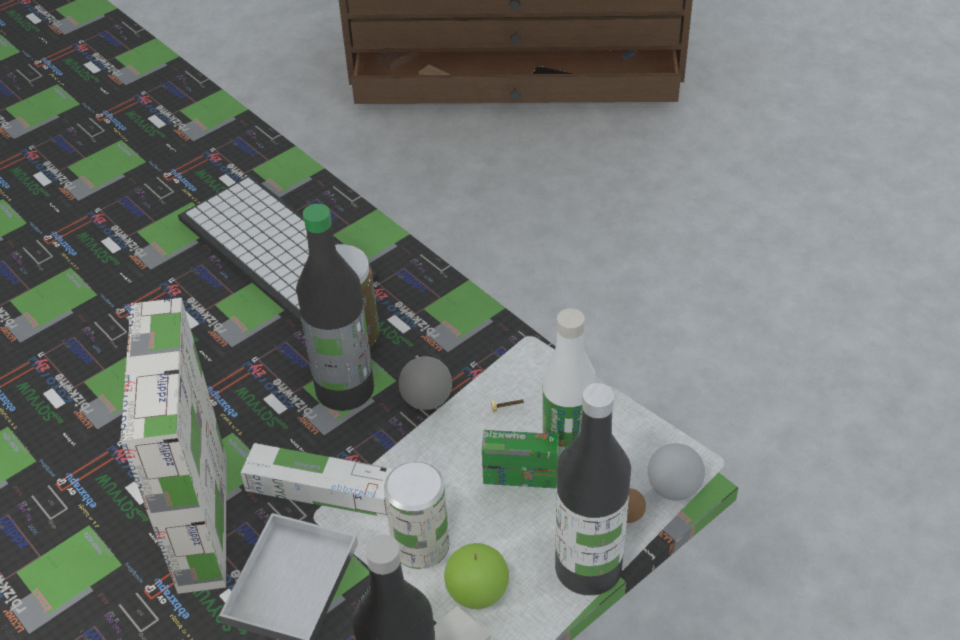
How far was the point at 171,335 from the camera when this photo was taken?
1.337 metres

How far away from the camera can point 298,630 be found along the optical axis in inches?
55.33

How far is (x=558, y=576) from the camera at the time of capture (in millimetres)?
1441

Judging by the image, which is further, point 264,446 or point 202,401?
point 264,446

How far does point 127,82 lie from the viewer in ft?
6.961

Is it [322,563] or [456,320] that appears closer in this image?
[322,563]

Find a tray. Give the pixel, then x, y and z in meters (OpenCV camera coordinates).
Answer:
[289, 579], at (-0.215, 0.293, 1.450)

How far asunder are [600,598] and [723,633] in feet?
2.944

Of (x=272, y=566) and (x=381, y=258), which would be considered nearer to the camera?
(x=272, y=566)

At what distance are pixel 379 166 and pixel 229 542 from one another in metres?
1.772

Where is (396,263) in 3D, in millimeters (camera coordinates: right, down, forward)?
(-118, -80, 1805)

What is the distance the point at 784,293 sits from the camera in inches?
110.46

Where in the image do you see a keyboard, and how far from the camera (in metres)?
[256, 238], 1.825 metres

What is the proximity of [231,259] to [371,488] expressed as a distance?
0.475 meters

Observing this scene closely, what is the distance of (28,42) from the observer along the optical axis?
7.253 feet

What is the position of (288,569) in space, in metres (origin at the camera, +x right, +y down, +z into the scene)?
(-0.218, 0.284, 1.460)

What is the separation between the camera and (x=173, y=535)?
1.366 metres

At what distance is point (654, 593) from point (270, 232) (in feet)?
3.233

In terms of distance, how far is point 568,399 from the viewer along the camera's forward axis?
1.457 m
